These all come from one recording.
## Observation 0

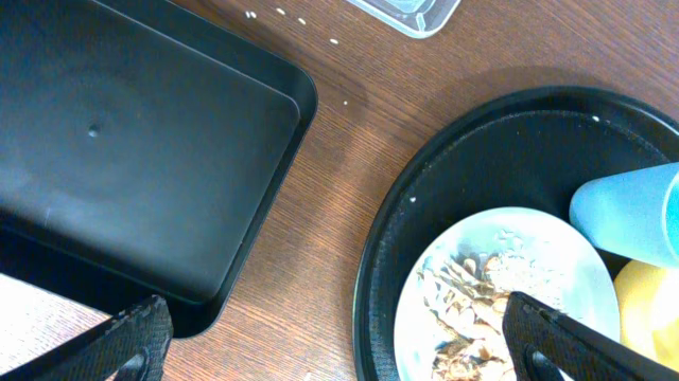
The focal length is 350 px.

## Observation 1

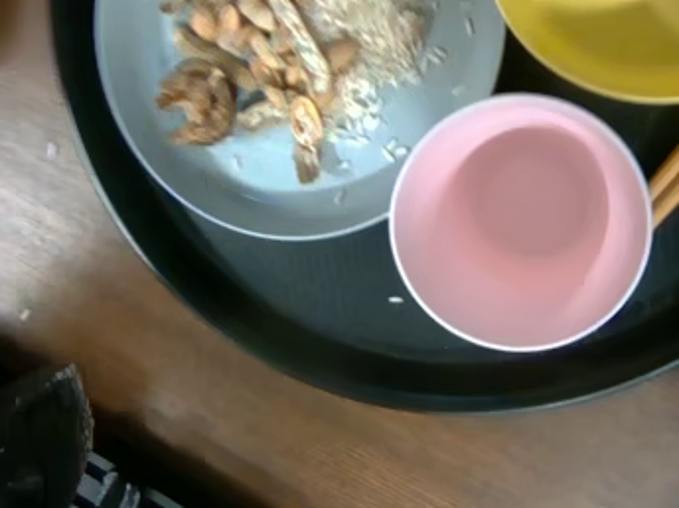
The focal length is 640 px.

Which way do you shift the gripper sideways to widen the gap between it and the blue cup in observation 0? left
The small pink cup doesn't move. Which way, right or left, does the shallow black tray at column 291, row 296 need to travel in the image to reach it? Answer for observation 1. right
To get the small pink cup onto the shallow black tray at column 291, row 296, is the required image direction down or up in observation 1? down
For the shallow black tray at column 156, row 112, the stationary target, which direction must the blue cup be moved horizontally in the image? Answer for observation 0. left
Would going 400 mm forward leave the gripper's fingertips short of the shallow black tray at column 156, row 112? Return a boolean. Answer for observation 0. false
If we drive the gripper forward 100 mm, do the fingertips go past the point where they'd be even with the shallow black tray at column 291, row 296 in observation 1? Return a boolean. false
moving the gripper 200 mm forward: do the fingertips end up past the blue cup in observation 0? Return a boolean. true
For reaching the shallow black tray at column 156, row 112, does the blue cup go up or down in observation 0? up
